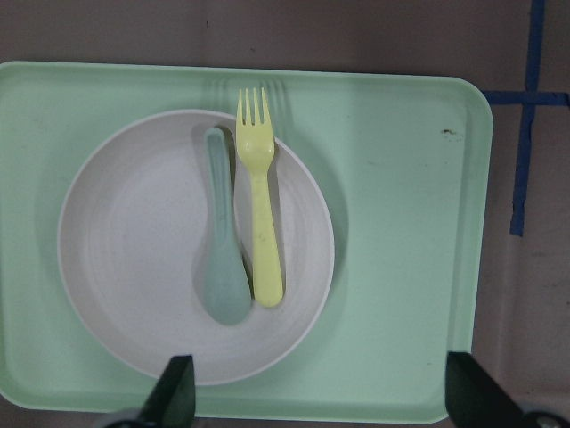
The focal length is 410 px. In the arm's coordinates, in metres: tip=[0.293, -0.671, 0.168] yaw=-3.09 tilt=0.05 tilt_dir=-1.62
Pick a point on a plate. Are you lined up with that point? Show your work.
Plate: at (135, 222)
Spot straight below the gripper: (303, 279)
Offset right in the image ≈ -0.127 m
Offset up in the image ≈ 0.047 m
Image right, in the arm's axes = (cos(yaw), sin(yaw)) = (cos(-3.09), sin(-3.09)) = (-0.999, -0.052)
Image up, in the arm's axes = (-sin(yaw), cos(yaw)) = (0.052, -0.999)
Move = offset right × image right + offset up × image up = -0.127 × (-0.999, -0.052) + 0.047 × (0.052, -0.999) = (0.129, -0.040) m
Target = tip + move = (0.293, -0.671) + (0.129, -0.040) = (0.422, -0.711) m
Distance to move = √(0.129² + (-0.040)²) = 0.135 m
Lined up (within 0.02 m)? 0.135 ≥ 0.02, so no
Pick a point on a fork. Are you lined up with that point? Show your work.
Fork: at (254, 134)
Spot straight below the gripper: (303, 279)
Offset right in the image ≈ -0.032 m
Offset up in the image ≈ 0.106 m
Image right, in the arm's axes = (cos(yaw), sin(yaw)) = (cos(-3.09), sin(-3.09)) = (-0.999, -0.052)
Image up, in the arm's axes = (-sin(yaw), cos(yaw)) = (0.052, -0.999)
Move = offset right × image right + offset up × image up = -0.032 × (-0.999, -0.052) + 0.106 × (0.052, -0.999) = (0.037, -0.104) m
Target = tip + move = (0.293, -0.671) + (0.037, -0.104) = (0.330, -0.775) m
Distance to move = √(0.037² + (-0.104)²) = 0.110 m
Lined up (within 0.02 m)? 0.110 ≥ 0.02, so no
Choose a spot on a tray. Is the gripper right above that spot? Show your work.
Tray: at (394, 147)
Spot straight below the gripper: (303, 279)
Offset right in the image ≈ 0.071 m
Offset up in the image ≈ 0.097 m
Image right, in the arm's axes = (cos(yaw), sin(yaw)) = (cos(-3.09), sin(-3.09)) = (-0.999, -0.052)
Image up, in the arm's axes = (-sin(yaw), cos(yaw)) = (0.052, -0.999)
Move = offset right × image right + offset up × image up = 0.071 × (-0.999, -0.052) + 0.097 × (0.052, -0.999) = (-0.066, -0.101) m
Target = tip + move = (0.293, -0.671) + (-0.066, -0.101) = (0.227, -0.772) m
Distance to move = √((-0.066)² + (-0.101)²) = 0.121 m
Lined up (within 0.02 m)? 0.121 ≥ 0.02, so no
